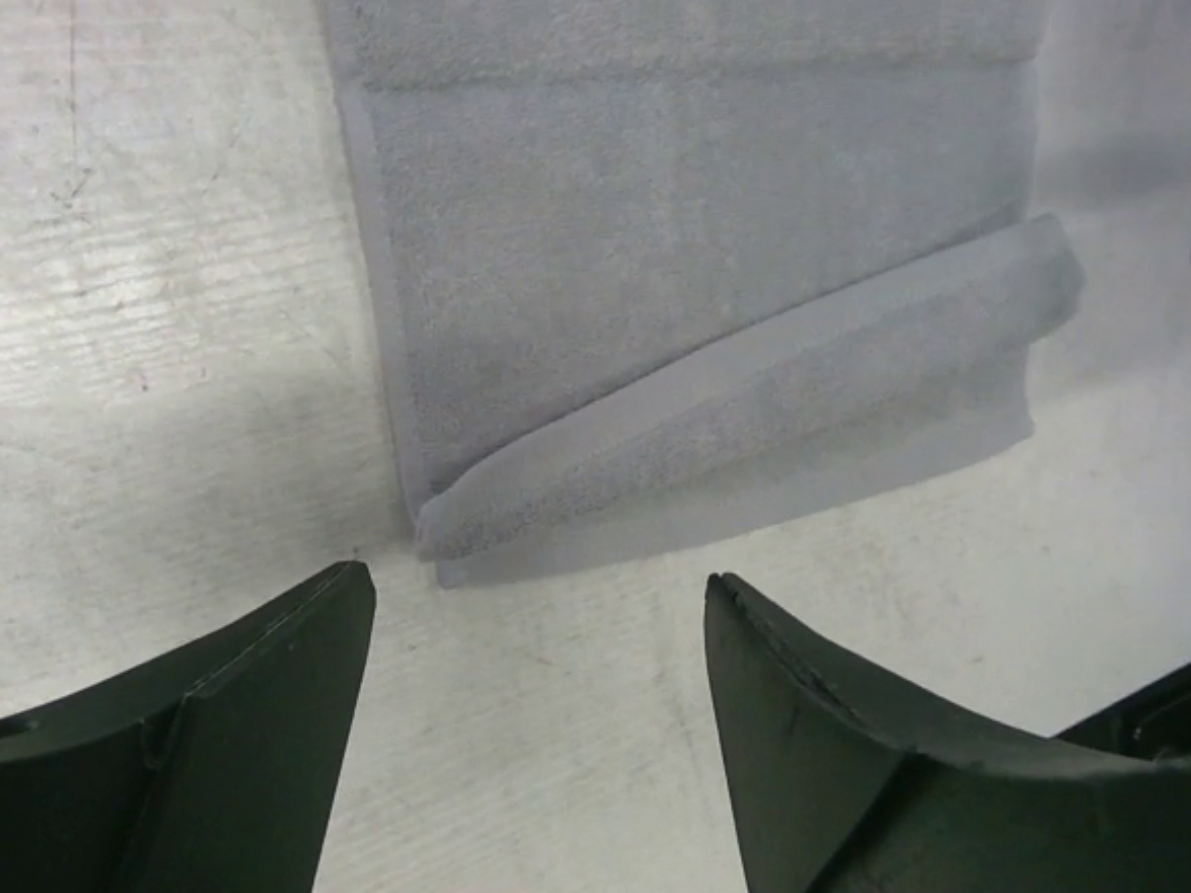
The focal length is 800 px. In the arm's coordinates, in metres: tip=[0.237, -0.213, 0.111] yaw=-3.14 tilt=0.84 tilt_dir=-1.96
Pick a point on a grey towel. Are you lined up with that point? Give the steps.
Grey towel: at (620, 197)
Going straight down, the gripper lands at: (428, 519)
Offset right in the picture ~ 0.063 m
Offset up in the picture ~ 0.097 m
Picture right, in the arm's axes = (cos(yaw), sin(yaw)) = (cos(-3.14), sin(-3.14)) = (-1.000, -0.002)
Picture up, in the arm's axes = (-sin(yaw), cos(yaw)) = (0.002, -1.000)
Move = offset right * picture right + offset up * picture up = 0.063 * (-1.000, -0.002) + 0.097 * (0.002, -1.000) = (-0.063, -0.097) m
New position = tip + move = (0.237, -0.213) + (-0.063, -0.097) = (0.174, -0.310) m
Distance to move = sqrt((-0.063)**2 + (-0.097)**2) = 0.116 m
Lined up (within 0.02 m)? 0.116 >= 0.02, so no
